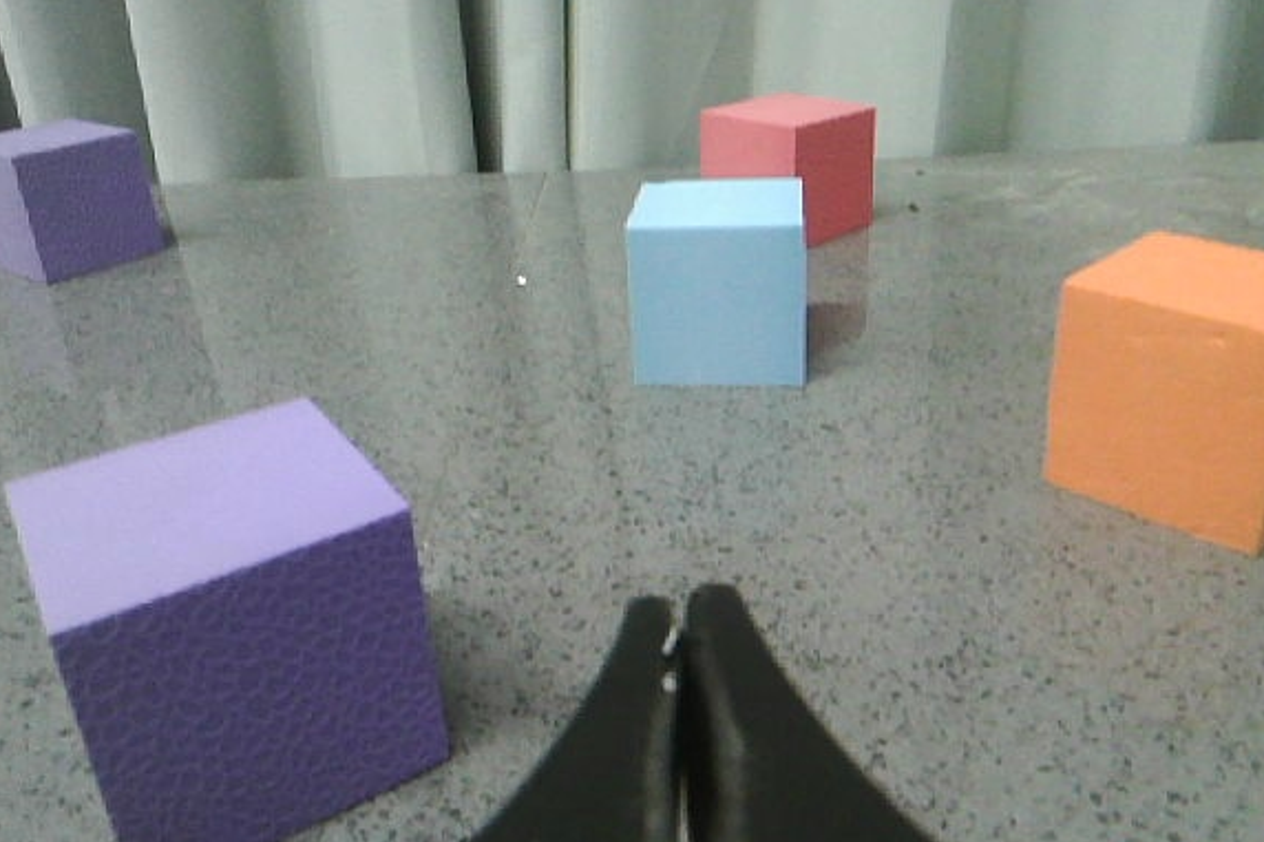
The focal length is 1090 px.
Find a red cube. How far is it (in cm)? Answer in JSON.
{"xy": [790, 158], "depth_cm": 50.6}
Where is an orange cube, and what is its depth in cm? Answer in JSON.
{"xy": [1201, 379], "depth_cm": 27.6}
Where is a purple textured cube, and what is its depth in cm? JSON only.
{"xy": [230, 637], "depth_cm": 19.0}
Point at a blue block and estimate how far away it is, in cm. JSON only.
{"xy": [719, 281], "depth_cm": 37.4}
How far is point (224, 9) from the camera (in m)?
0.660
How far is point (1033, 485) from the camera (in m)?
0.320
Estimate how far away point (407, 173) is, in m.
0.689
